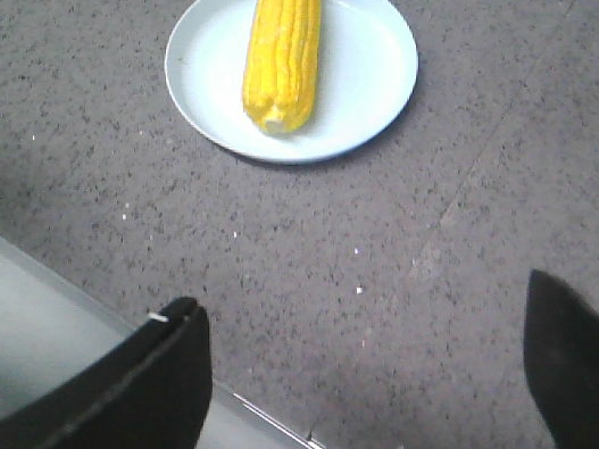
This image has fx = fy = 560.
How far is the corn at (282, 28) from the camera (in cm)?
39.3
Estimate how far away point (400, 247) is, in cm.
36.6
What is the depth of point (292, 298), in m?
0.346
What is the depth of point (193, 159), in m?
0.389
